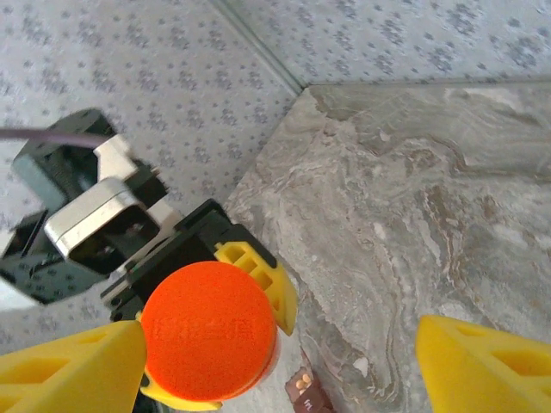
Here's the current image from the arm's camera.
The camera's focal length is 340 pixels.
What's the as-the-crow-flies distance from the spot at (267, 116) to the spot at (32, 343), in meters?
0.776 meters
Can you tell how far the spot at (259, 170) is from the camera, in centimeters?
79.5 centimeters
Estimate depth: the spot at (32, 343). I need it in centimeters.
75.6 centimeters
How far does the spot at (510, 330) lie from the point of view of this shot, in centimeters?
31.5 centimeters
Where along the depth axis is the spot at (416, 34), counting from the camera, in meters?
0.504 meters
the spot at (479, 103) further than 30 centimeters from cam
Yes
